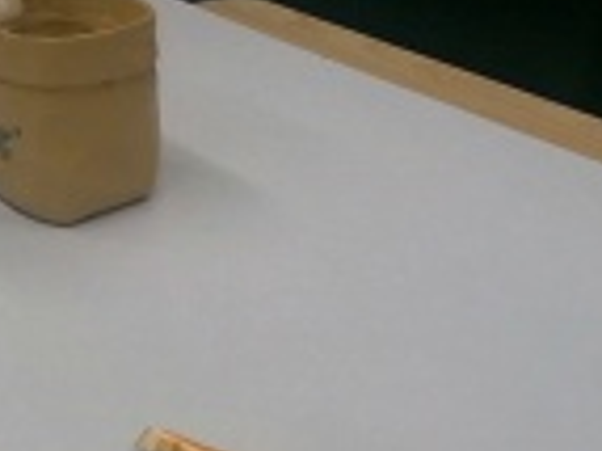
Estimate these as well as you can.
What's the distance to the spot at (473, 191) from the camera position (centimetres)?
41.5 centimetres.
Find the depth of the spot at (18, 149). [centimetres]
34.5 centimetres.
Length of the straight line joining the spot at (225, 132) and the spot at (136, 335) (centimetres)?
17.5 centimetres.
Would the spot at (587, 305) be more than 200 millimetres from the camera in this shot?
Yes.
